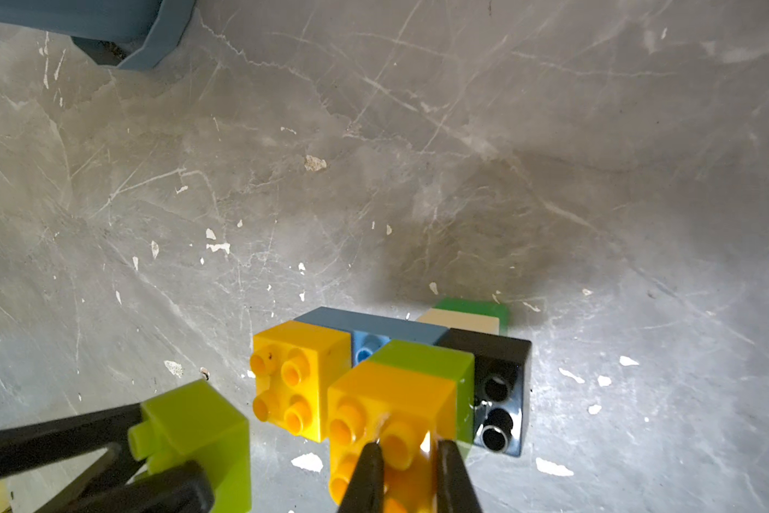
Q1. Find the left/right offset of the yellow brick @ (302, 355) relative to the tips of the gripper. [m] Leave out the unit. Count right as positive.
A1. -0.034

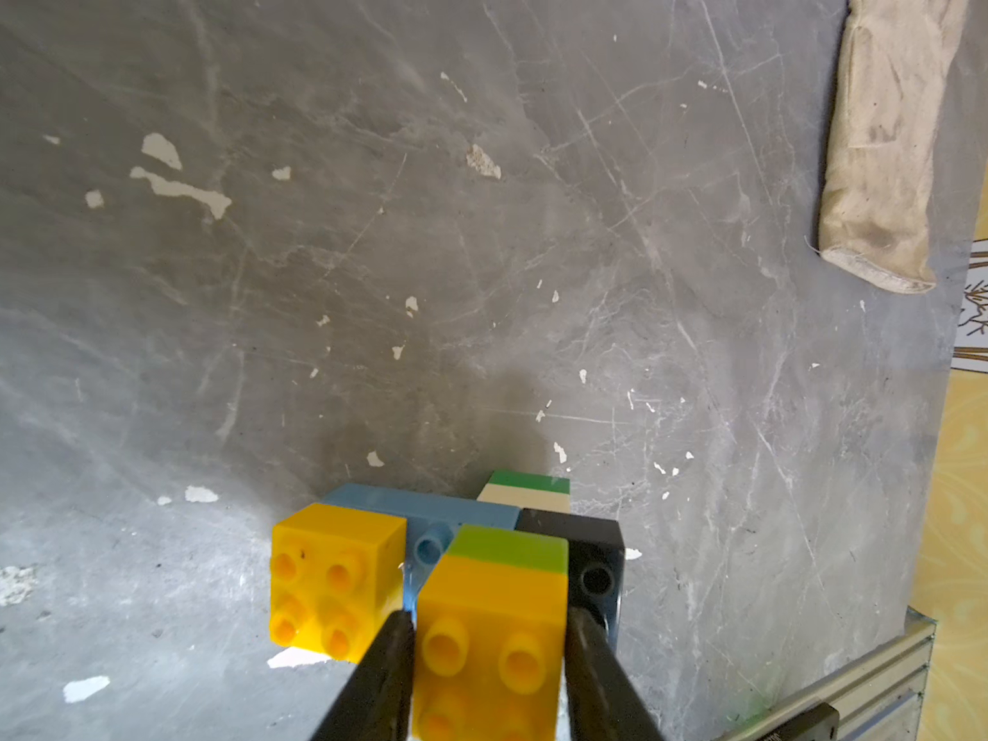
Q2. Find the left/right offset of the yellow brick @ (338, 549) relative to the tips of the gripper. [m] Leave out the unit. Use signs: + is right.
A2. -0.038

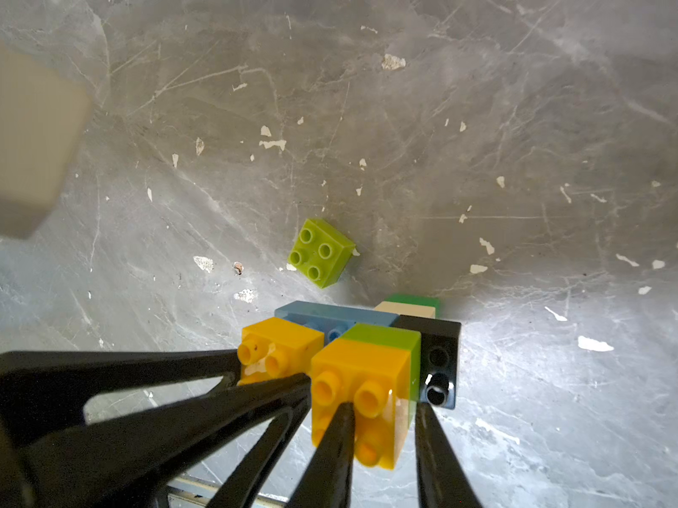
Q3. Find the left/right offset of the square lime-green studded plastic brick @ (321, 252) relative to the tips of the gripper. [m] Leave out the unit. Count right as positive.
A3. -0.039

